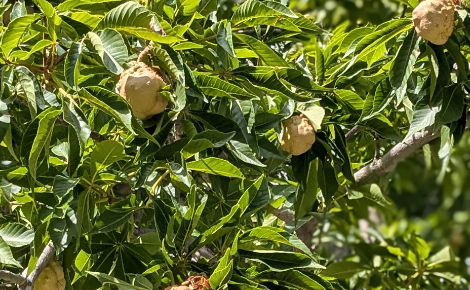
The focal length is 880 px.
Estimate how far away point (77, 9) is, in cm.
100.5
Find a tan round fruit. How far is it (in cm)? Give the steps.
Position in the image: (142, 90)
Endpoints: (129, 63), (154, 114)
Size in pixels = √((154 - 129)² + (114 - 63)²) = 57 px
Physical size ≈ 6.2 cm
Depth = focal length × physical size / size in pixels = 880 × 6.2 / 57 = 95.7 cm
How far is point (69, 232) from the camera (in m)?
1.02
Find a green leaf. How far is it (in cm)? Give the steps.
Position in the image: (115, 108)
Endpoints: (86, 87), (157, 143)
Size in pixels = √((157 - 86)² + (143 - 87)²) = 90 px
Physical size ≈ 9.4 cm
Depth = focal length × physical size / size in pixels = 880 × 9.4 / 90 = 91.9 cm
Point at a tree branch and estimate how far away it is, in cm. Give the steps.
Position in the image: (394, 157)
Endpoints: (356, 181), (439, 131)
Size in pixels = √((439 - 356)² + (181 - 131)²) = 97 px
Physical size ≈ 13.0 cm
Depth = focal length × physical size / size in pixels = 880 × 13.0 / 97 = 117.9 cm
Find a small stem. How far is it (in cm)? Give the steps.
Position in the image: (42, 262)
Endpoints: (30, 282), (53, 244)
Size in pixels = √((53 - 30)² + (282 - 244)²) = 44 px
Physical size ≈ 5.3 cm
Depth = focal length × physical size / size in pixels = 880 × 5.3 / 44 = 106.0 cm
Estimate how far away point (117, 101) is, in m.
0.92
